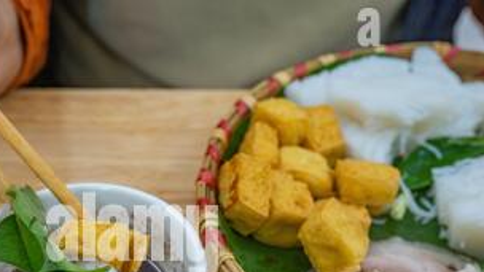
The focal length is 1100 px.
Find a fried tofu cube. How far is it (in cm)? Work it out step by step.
Location: (104, 244)
Edges: (56, 233), (145, 253)
Apparent size = sqrt((145 - 56)**2 + (253 - 233)**2) = 91 px
Real size ~ 4.3 cm
Depth = focal length * real size / apparent size = 1100 * 4.3 / 91 = 52.0 cm
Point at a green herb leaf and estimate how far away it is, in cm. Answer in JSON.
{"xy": [42, 264], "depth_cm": 50.5}
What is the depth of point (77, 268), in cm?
50.2
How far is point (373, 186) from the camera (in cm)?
62.1
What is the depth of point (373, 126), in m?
0.67
